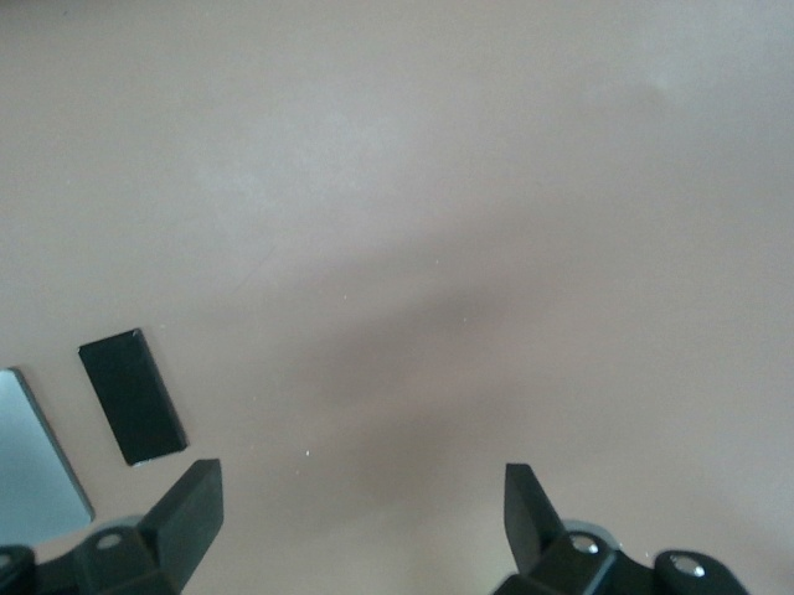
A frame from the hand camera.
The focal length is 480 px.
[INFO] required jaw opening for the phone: 8 cm
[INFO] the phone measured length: 16 cm
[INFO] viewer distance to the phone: 56 cm
